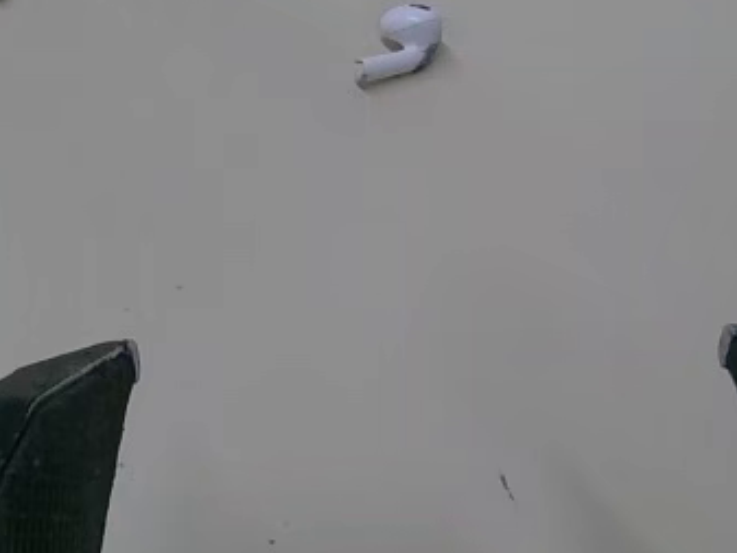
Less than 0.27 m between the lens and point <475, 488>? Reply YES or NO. YES.
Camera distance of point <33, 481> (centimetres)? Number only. 7.1
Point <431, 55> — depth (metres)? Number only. 0.232
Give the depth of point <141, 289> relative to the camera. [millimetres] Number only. 184
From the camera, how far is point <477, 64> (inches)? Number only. 9.3
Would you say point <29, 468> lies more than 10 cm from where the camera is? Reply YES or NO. NO.
